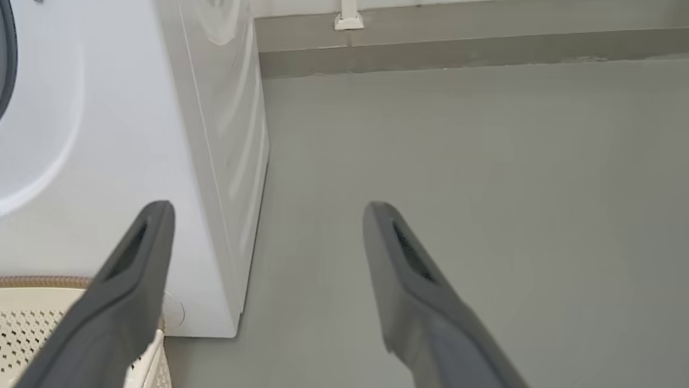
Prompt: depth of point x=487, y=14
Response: Estimated at 1323 mm.

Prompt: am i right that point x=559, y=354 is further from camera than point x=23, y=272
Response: Yes.

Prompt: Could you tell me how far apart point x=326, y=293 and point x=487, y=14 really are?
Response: Somewhere around 970 mm.

